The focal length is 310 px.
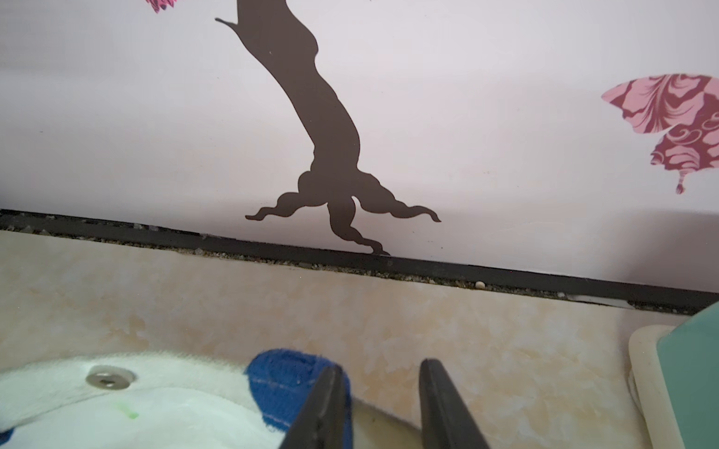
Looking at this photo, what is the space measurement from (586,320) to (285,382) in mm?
339

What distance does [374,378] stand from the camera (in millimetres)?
323

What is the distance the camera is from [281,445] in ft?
0.23

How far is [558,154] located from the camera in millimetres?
291

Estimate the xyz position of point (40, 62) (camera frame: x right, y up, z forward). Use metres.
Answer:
(-0.309, 0.149, 0.318)

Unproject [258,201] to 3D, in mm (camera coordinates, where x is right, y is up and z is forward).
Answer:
(-131, 30, 420)

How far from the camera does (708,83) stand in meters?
0.22

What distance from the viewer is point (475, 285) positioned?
1.269 feet

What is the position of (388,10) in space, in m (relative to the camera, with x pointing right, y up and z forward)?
(0.022, 0.150, 0.225)

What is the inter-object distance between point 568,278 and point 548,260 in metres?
0.03

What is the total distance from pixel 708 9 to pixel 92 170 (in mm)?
636

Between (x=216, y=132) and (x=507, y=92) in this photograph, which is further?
(x=216, y=132)

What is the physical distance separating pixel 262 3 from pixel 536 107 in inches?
9.50

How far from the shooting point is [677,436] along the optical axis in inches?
9.18

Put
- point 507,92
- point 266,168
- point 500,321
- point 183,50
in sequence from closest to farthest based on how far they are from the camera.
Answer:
point 507,92 → point 183,50 → point 500,321 → point 266,168

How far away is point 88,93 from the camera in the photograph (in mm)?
337

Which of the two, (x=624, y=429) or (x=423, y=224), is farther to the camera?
(x=423, y=224)

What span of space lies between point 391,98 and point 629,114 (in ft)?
0.68

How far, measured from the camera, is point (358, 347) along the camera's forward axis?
342 millimetres

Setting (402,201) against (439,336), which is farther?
(402,201)

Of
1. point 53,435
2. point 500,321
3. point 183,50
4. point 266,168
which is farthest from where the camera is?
point 266,168

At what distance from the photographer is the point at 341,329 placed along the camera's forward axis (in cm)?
35.7

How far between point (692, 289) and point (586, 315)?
0.604 feet
